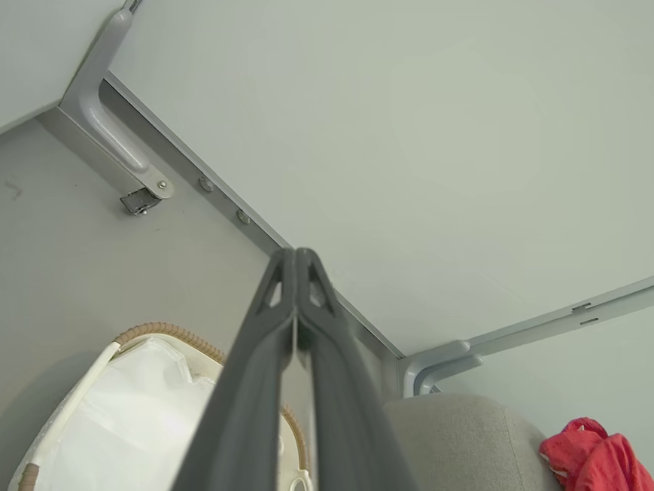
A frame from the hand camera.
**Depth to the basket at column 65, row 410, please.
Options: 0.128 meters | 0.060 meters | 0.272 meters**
0.272 meters

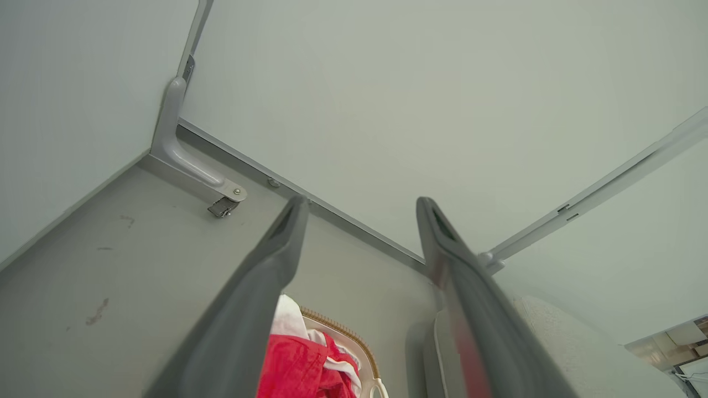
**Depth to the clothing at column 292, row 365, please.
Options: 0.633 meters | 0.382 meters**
0.382 meters

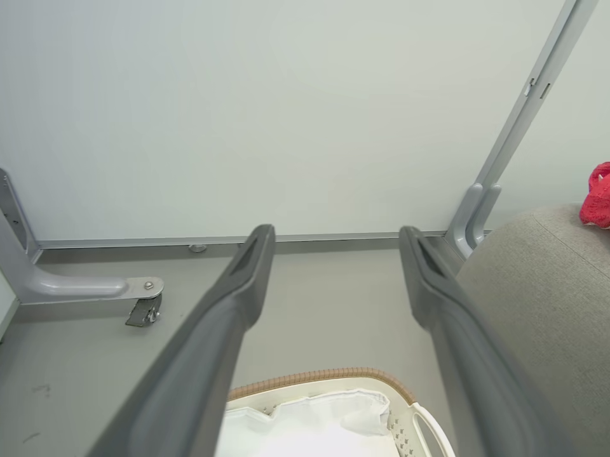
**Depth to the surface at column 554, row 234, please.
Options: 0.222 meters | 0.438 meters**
0.438 meters

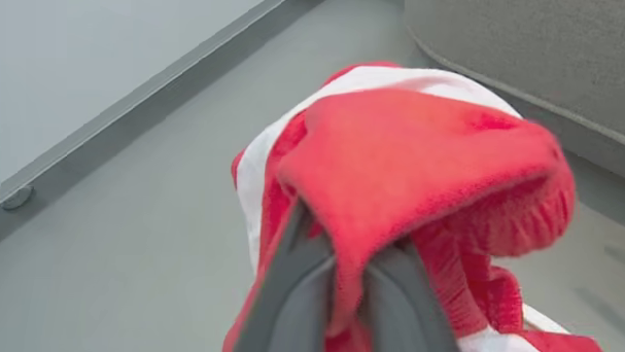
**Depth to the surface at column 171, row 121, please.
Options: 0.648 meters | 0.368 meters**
0.648 meters

